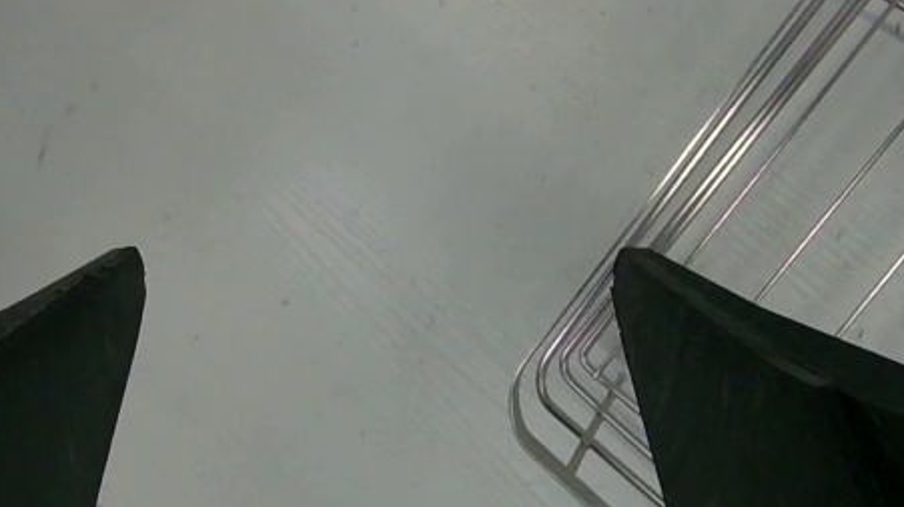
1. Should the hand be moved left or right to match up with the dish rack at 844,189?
right
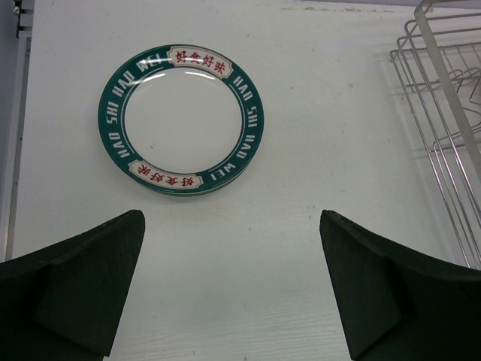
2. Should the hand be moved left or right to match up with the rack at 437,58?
right
